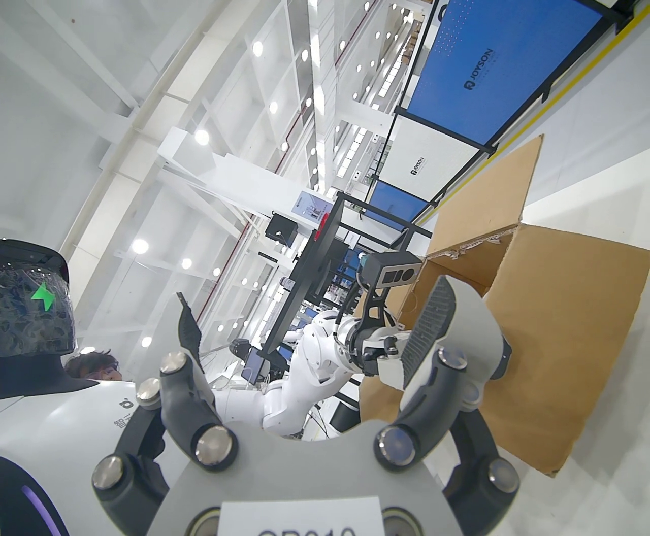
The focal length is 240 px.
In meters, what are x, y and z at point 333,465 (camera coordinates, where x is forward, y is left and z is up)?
(0.054, -0.004, -0.045)

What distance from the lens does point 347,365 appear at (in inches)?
13.38

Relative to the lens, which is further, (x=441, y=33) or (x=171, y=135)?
(x=171, y=135)

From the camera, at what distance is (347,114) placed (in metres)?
5.765

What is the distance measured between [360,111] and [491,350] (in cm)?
677.3

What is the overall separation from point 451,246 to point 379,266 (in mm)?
222

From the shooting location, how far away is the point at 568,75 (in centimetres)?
167.5

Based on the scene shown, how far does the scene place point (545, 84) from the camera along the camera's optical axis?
184.2 centimetres

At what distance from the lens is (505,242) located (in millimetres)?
319

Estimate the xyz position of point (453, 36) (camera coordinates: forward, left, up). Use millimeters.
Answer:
(1856, -1135, 1873)

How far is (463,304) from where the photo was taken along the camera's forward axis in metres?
0.080

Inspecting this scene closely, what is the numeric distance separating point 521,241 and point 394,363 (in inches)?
7.85

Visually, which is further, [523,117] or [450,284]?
[523,117]

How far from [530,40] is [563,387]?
2.664m

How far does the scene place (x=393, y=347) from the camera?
0.868 ft

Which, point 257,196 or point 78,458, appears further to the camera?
point 257,196

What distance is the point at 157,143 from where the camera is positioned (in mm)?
3665

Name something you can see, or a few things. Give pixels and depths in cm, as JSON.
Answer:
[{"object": "box", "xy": [559, 315], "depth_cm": 23.8}]
